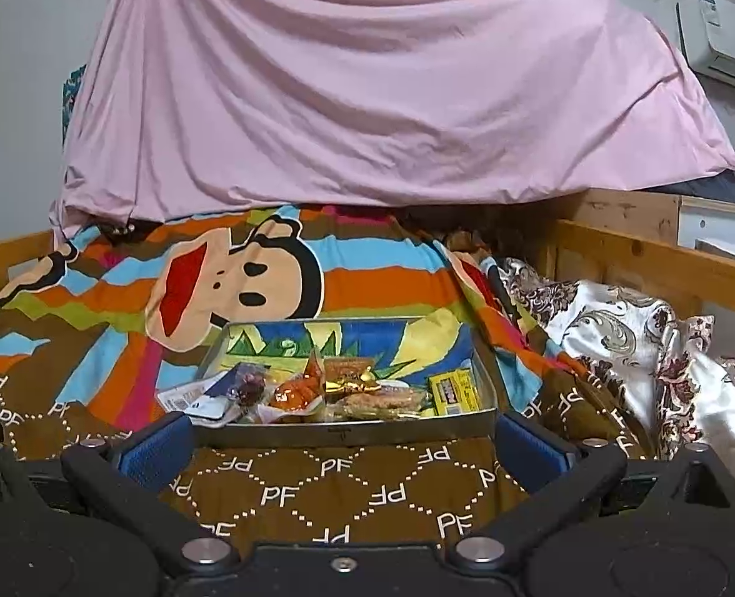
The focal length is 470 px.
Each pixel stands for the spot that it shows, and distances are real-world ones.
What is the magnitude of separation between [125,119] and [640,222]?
113.4 centimetres

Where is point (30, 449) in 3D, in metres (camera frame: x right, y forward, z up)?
(-0.341, 0.368, -0.154)

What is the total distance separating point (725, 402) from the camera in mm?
309

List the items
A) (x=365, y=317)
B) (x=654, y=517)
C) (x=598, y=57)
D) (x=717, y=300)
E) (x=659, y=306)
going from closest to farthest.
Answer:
(x=654, y=517) < (x=717, y=300) < (x=659, y=306) < (x=365, y=317) < (x=598, y=57)

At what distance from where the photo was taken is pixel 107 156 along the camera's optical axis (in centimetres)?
94.7

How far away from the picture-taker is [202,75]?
101.0 cm

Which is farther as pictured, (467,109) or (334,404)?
(467,109)

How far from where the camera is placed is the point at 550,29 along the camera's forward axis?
30.68 inches

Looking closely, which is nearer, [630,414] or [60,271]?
[630,414]

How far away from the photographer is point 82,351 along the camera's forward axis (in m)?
0.542

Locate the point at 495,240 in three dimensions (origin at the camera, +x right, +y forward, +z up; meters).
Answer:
(0.292, 1.036, 0.131)

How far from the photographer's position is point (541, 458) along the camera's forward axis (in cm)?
9.8

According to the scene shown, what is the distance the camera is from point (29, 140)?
44.70 inches

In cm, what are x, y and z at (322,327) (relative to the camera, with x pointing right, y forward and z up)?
(-6.8, 69.9, -4.4)

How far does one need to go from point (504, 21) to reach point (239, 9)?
2.058ft

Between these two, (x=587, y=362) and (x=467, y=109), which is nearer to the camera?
(x=587, y=362)

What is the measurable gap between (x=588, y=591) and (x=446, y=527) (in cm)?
32.4

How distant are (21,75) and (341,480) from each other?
156.0 cm

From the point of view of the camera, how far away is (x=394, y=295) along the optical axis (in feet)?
2.514

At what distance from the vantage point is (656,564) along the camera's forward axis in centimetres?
4.7

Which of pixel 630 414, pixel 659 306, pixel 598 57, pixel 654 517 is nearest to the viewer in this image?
pixel 654 517

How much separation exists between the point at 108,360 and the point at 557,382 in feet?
1.862

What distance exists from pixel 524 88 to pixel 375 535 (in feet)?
2.683
